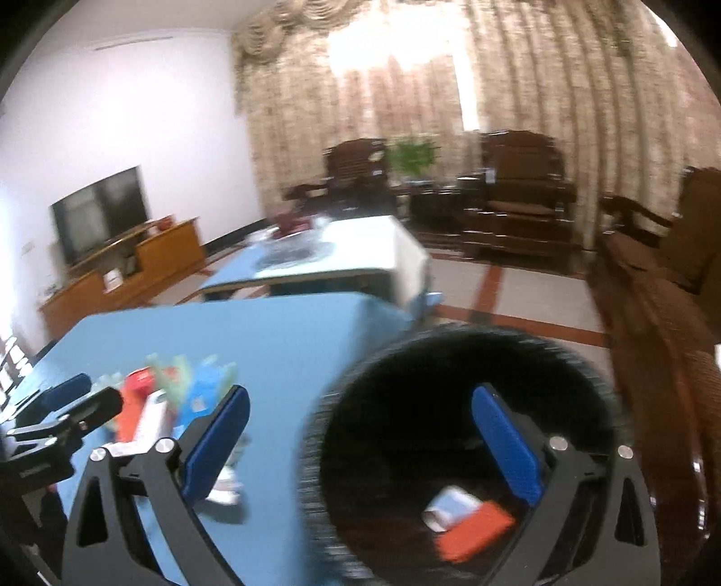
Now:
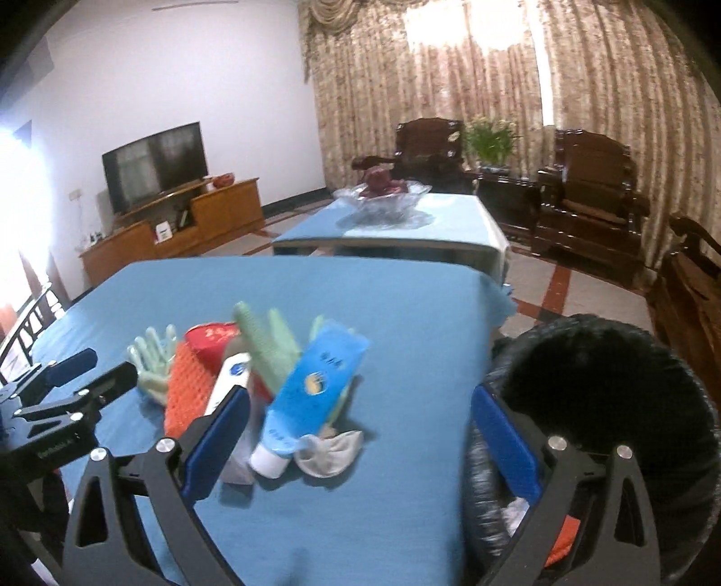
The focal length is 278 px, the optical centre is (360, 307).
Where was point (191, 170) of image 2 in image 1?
[134, 214]
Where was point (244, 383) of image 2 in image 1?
[160, 410]
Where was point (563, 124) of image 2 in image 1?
[487, 126]
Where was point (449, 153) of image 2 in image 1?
[375, 173]
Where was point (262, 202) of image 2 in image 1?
[204, 240]
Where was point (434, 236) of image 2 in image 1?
[335, 266]
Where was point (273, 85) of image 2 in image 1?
[207, 121]
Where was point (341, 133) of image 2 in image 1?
[273, 163]
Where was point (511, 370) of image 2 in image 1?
[349, 390]
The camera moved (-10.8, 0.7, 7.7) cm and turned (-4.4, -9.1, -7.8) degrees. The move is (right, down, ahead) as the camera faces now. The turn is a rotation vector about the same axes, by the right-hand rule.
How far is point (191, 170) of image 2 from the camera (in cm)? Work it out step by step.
In image 1: (134, 214)
Lens distortion: too large to triangulate
Depth ≈ 226.1 cm
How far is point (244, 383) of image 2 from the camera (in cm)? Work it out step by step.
In image 1: (160, 410)
Lens distortion: too large to triangulate
Depth ≈ 21.0 cm
